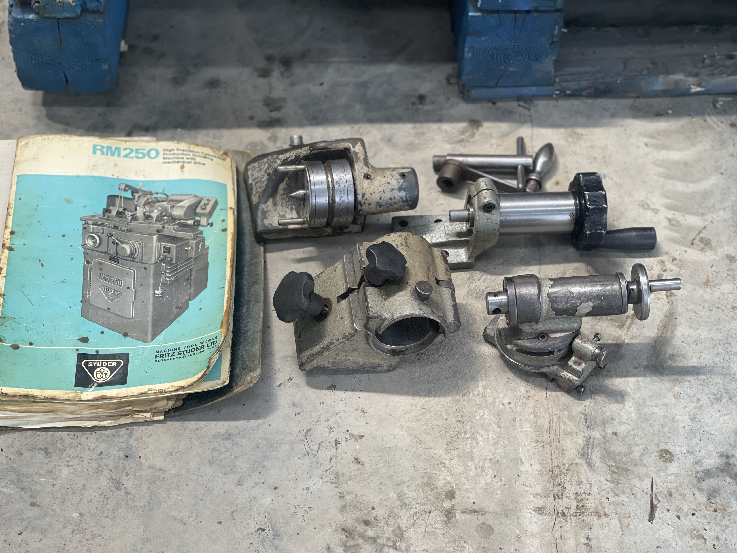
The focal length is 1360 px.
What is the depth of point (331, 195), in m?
1.284
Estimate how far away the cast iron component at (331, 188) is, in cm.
131.8
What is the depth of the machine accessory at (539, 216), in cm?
128.6
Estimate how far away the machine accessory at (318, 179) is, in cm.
131.8
